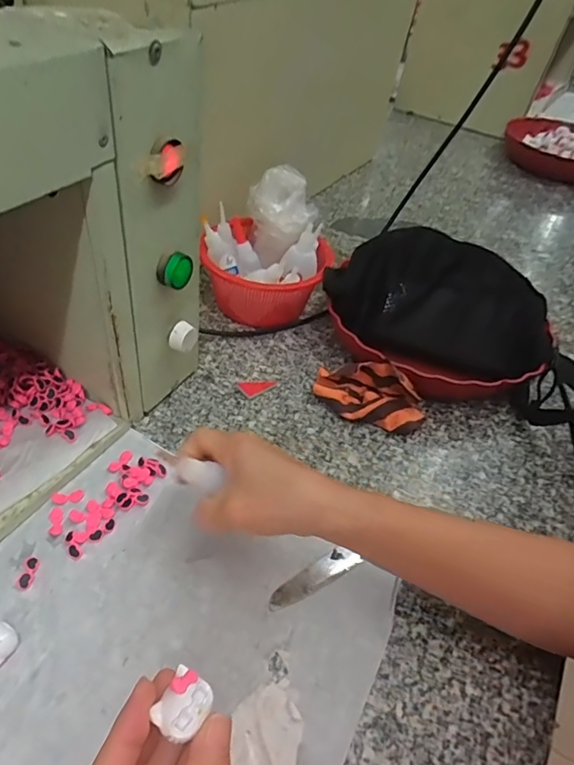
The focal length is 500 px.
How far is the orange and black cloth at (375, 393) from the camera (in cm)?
49.3
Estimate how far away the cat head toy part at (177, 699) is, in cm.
20.9
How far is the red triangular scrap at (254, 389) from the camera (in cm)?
51.8
